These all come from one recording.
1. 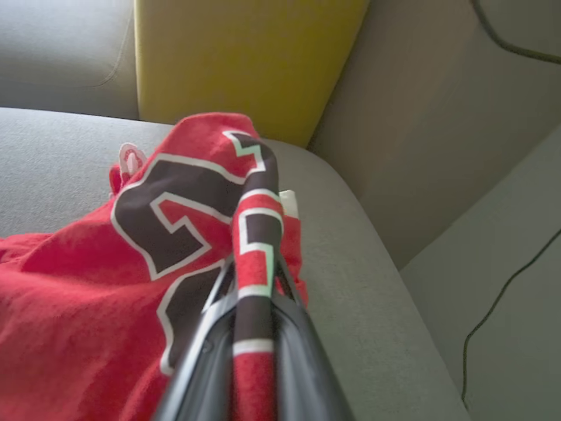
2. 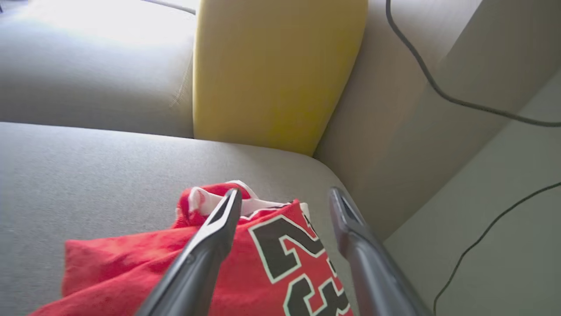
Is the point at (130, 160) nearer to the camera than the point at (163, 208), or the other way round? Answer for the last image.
the point at (163, 208)
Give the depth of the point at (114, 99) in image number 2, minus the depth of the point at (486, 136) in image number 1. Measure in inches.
4.2 inches
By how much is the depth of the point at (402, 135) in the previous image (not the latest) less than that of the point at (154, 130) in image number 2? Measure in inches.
3.4 inches
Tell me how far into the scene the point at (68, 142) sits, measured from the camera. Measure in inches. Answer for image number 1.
~11.9 inches
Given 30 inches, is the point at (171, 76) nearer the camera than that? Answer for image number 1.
yes
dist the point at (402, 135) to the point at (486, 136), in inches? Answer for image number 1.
~3.4 inches
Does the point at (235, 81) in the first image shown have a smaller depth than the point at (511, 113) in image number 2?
no
